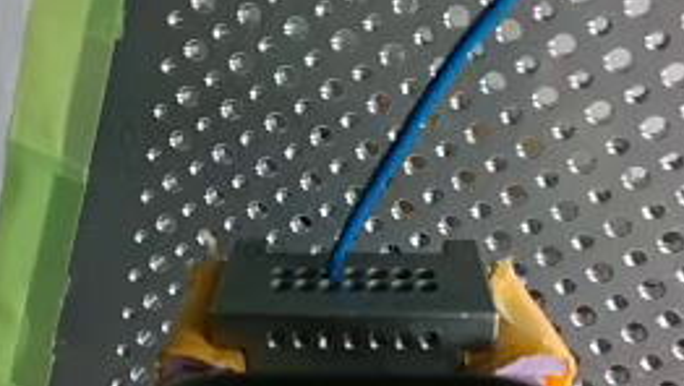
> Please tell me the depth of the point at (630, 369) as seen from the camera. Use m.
0.32
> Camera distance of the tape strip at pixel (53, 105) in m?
0.35
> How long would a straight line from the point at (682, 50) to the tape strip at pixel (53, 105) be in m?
0.26
